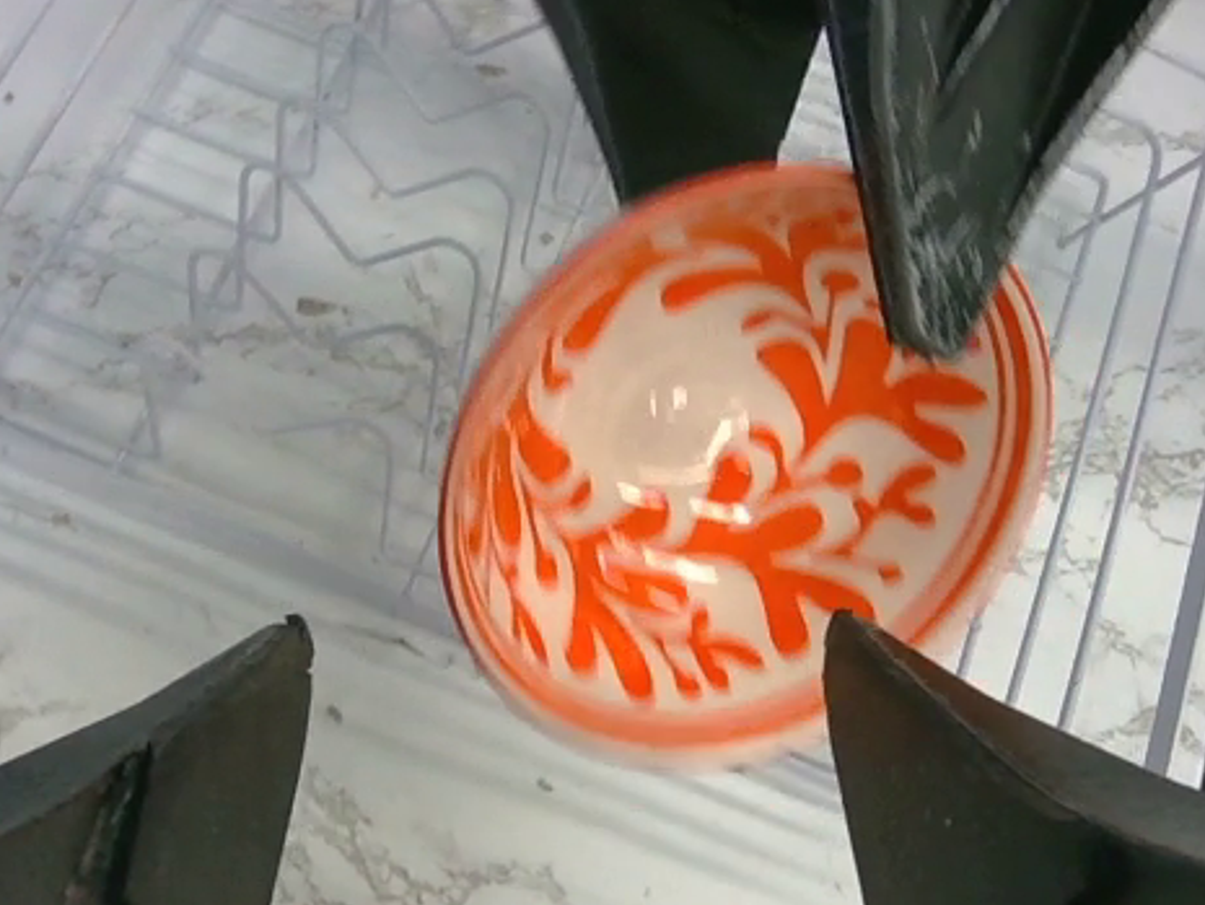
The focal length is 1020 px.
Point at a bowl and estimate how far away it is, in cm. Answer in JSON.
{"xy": [703, 462], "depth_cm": 21.3}
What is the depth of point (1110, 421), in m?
0.416
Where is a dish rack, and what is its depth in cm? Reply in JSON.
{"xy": [260, 151], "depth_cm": 40.5}
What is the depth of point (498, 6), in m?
0.431
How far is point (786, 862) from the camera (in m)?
0.362
